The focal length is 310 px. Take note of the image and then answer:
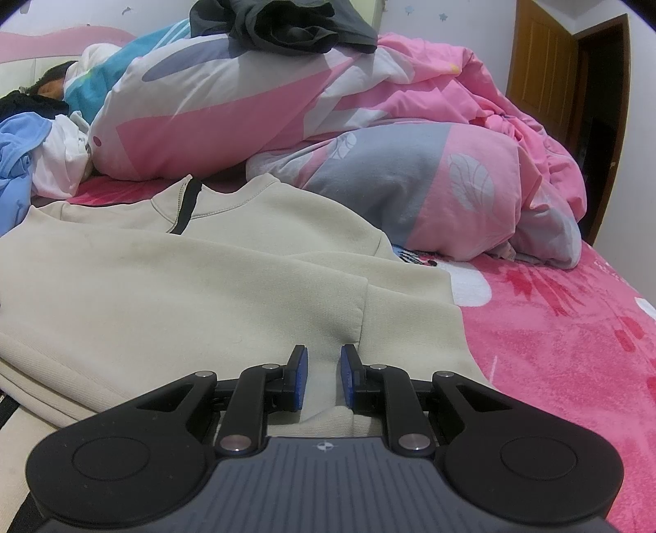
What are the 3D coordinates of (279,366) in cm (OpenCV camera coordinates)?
(-1.6, 2.9, 10.2)

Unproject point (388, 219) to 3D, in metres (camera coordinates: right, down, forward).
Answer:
(0.064, -0.065, 0.311)

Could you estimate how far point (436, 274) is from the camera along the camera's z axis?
8.18 inches

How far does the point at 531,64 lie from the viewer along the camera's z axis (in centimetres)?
132.9

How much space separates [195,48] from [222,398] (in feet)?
1.304

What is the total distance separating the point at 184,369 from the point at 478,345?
189mm

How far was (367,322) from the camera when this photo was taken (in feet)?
0.506

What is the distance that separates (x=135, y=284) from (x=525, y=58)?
239.9 centimetres

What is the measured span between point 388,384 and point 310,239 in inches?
6.99

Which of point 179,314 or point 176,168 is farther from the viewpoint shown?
point 176,168

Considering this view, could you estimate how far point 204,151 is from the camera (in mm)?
353

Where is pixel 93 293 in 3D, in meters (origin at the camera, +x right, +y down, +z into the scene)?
(-0.141, 0.007, 0.146)

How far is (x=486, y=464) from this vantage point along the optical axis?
4.5cm

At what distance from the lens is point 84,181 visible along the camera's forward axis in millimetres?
395

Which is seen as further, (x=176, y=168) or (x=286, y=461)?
(x=176, y=168)

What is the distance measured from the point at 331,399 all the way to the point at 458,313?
0.086 m

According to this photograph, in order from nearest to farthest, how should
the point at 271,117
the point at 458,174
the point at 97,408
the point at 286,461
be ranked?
the point at 286,461
the point at 97,408
the point at 458,174
the point at 271,117

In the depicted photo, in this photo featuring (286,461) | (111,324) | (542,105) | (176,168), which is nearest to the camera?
(286,461)

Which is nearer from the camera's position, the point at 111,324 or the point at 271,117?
the point at 111,324

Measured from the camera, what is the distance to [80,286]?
14.8 cm

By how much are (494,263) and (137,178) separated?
528mm

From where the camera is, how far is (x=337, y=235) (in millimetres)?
255

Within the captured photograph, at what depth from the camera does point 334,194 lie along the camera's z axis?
1.035 ft
